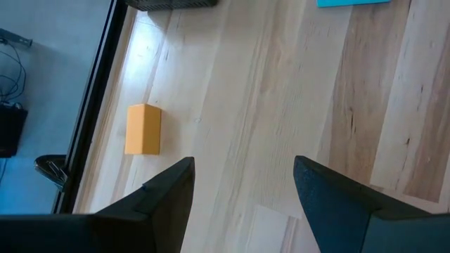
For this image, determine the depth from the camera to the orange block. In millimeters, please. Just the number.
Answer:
267
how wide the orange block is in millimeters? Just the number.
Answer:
39
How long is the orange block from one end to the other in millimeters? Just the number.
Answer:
59
